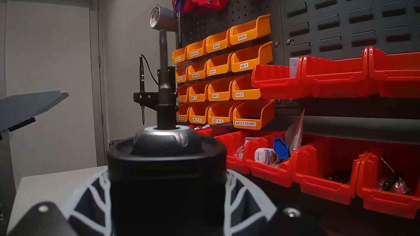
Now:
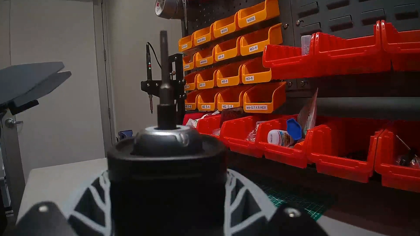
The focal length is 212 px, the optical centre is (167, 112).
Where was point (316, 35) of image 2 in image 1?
[304, 58]
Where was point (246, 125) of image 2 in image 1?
[235, 141]
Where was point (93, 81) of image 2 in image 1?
[87, 87]
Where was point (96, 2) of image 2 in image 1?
[92, 8]
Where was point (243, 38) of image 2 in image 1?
[234, 55]
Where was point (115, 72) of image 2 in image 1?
[109, 78]
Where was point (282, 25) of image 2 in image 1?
[273, 43]
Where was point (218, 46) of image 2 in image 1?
[210, 61]
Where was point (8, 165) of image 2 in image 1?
out of view
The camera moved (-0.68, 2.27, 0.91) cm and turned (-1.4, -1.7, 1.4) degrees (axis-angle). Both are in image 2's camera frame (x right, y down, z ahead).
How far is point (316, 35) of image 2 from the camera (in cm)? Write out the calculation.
In image 1: (304, 58)
Lens distortion: too large to triangulate
Depth ≈ 32.3 cm
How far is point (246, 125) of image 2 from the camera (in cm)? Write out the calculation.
In image 1: (235, 141)
Lens distortion: small
Corrected for the turn = (235, 141) rotated by (1.4, 1.7, -1.4) degrees = (242, 134)
Disparity in y = 134 - 125 = 9 px, too small to triangulate
Depth ≈ 52.8 cm
